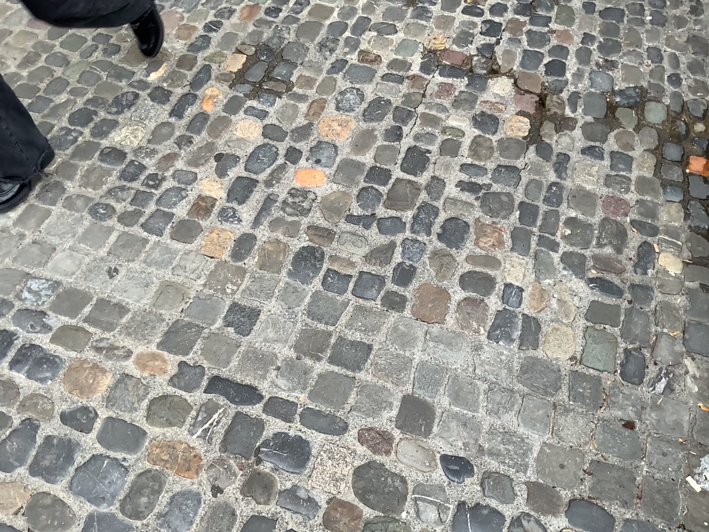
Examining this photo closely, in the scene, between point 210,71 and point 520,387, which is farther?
point 210,71

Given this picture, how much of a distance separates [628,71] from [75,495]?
2.26 meters

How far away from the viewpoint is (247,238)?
69.7 inches

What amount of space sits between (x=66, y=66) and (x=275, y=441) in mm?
1666

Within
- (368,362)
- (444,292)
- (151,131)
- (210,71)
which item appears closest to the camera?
(368,362)

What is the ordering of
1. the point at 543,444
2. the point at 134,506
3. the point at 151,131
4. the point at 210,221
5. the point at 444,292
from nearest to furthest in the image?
the point at 134,506
the point at 543,444
the point at 444,292
the point at 210,221
the point at 151,131

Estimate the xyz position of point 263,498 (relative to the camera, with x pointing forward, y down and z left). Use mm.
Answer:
(1336, 519, 202)

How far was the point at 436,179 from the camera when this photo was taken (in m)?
1.91

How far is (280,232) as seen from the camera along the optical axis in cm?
178

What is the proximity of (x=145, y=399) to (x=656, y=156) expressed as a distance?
69.1 inches

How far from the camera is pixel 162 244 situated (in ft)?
5.76

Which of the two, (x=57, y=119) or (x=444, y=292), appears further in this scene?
(x=57, y=119)

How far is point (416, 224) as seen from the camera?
5.92 ft

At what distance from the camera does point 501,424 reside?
4.79 ft

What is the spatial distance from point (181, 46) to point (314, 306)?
1.29 meters

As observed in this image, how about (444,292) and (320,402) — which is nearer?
(320,402)

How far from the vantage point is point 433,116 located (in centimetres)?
209

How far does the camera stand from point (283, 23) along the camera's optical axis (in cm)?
239

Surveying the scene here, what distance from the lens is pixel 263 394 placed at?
1485mm

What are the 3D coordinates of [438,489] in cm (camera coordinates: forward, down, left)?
(135, 51, -19)

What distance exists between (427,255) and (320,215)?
1.14ft

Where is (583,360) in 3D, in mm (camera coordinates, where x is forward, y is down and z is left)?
(1565, 244, -595)

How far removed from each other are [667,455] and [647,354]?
0.88 feet
